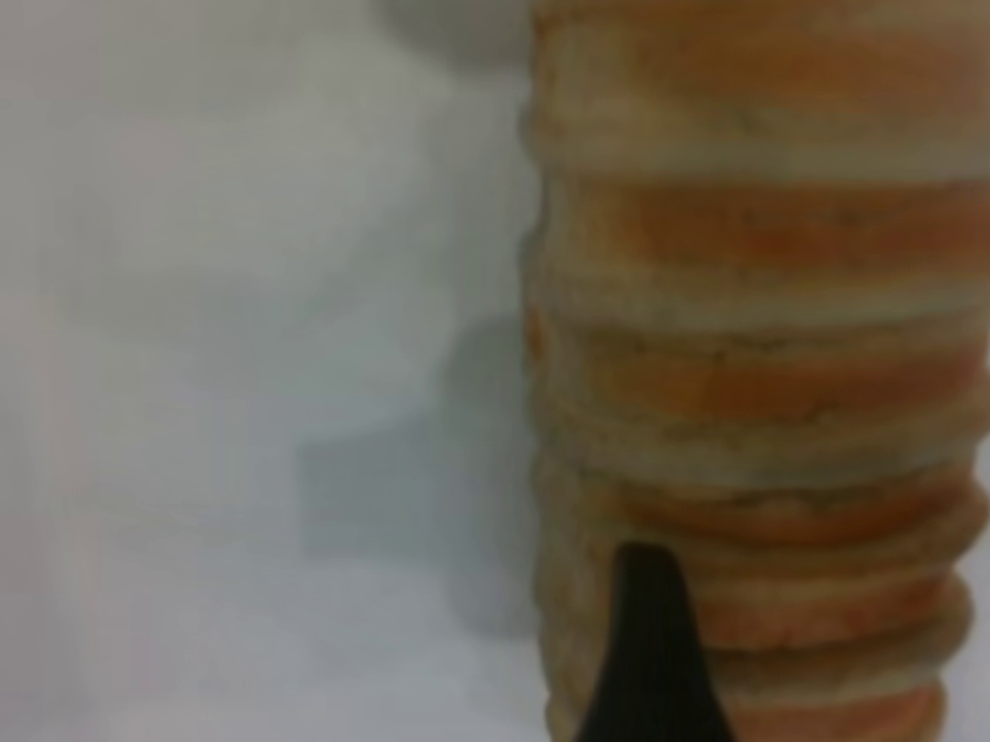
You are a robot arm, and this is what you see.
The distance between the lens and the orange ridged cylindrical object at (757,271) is 11 centimetres.
